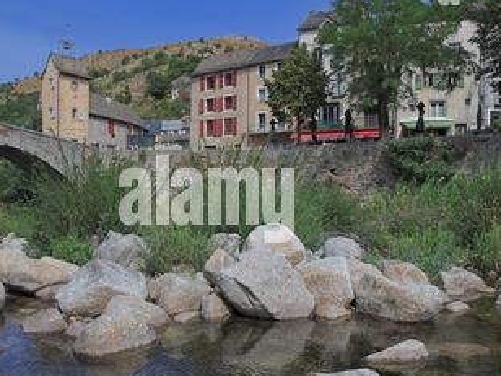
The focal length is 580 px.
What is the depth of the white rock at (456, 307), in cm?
815.6
